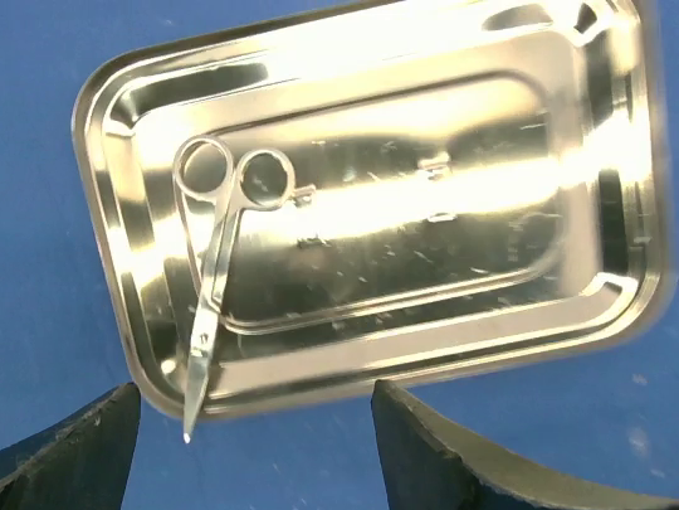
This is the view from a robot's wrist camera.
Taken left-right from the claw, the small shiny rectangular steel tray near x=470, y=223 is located 3.6 in to the right.
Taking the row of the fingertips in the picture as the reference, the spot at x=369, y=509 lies below it.
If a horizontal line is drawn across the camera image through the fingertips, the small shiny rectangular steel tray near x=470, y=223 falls above it.
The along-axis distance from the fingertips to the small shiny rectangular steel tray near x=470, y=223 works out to 3.7 in.
